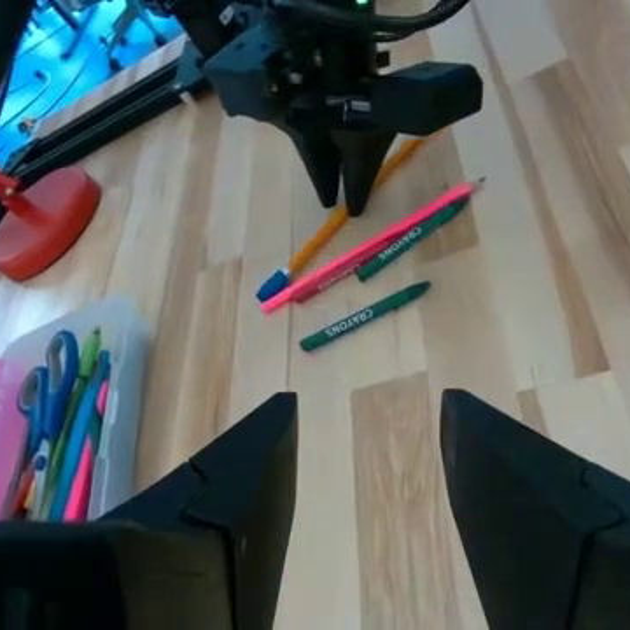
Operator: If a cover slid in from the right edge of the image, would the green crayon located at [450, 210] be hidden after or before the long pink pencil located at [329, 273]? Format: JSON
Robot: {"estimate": "before"}
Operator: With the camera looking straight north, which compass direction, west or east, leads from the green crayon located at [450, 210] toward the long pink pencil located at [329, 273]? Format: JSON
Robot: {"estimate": "west"}
